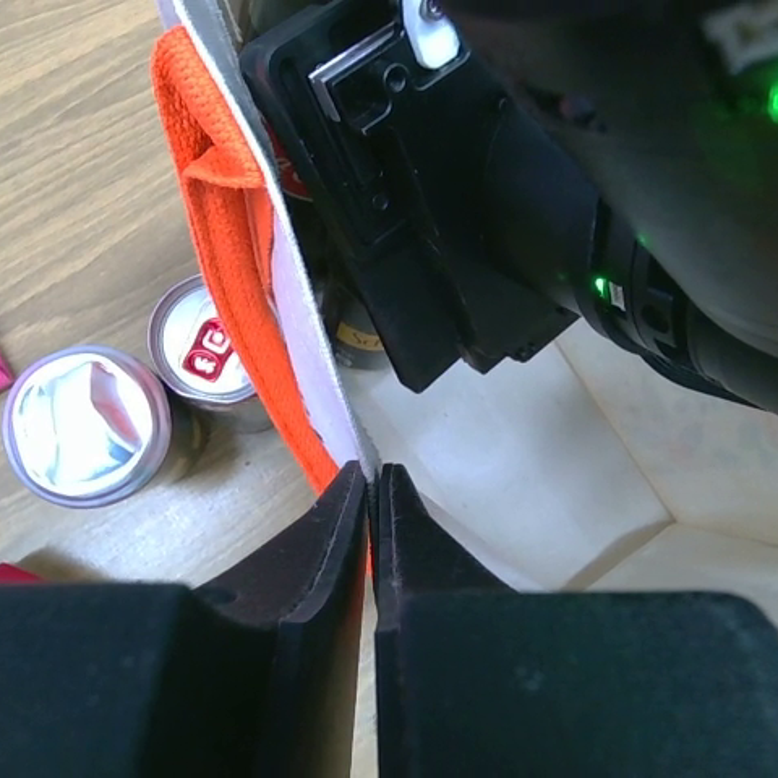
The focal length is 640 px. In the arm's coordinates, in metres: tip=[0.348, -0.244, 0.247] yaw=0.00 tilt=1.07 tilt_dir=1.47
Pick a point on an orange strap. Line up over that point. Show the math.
Orange strap: at (226, 198)
Going straight down, the gripper lands at: (325, 499)
Gap right in the image ~ -0.036 m
Gap up in the image ~ 0.064 m
Image right, in the arm's axes = (cos(yaw), sin(yaw)) = (cos(0.00), sin(0.00)) = (1.000, 0.000)
Image up, in the arm's axes = (-sin(yaw), cos(yaw)) = (0.000, 1.000)
Move = gap right * image right + gap up * image up = -0.036 * (1.000, 0.000) + 0.064 * (0.000, 1.000) = (-0.036, 0.064) m
Target = tip + move = (0.348, -0.244) + (-0.036, 0.064) = (0.312, -0.180) m
Length of the move = sqrt((-0.036)**2 + 0.064**2) = 0.073 m
Lined up already (within 0.02 m)? 0.073 >= 0.02, so no
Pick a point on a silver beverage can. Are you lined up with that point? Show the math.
Silver beverage can: at (93, 428)
Going straight down, the gripper lands at: (325, 499)
Gap right in the image ~ -0.087 m
Gap up in the image ~ 0.020 m
Image right, in the arm's axes = (cos(yaw), sin(yaw)) = (cos(0.00), sin(0.00)) = (1.000, 0.000)
Image up, in the arm's axes = (-sin(yaw), cos(yaw)) = (0.000, 1.000)
Move = gap right * image right + gap up * image up = -0.087 * (1.000, 0.000) + 0.020 * (0.000, 1.000) = (-0.087, 0.020) m
Target = tip + move = (0.348, -0.244) + (-0.087, 0.020) = (0.261, -0.224) m
Length of the move = sqrt((-0.087)**2 + 0.020**2) = 0.089 m
Lined up (within 0.02 m)? 0.089 >= 0.02, so no
